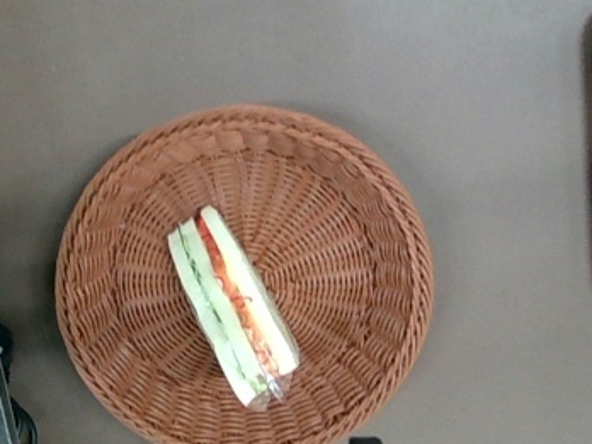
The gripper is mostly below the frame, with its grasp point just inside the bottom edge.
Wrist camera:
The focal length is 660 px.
(1) is the gripper right of the basket at 324,220
Solution: No.
(2) what's the forward distance to the basket at 324,220 from the fingertips along the gripper's axis
Solution: Approx. 38.3cm.
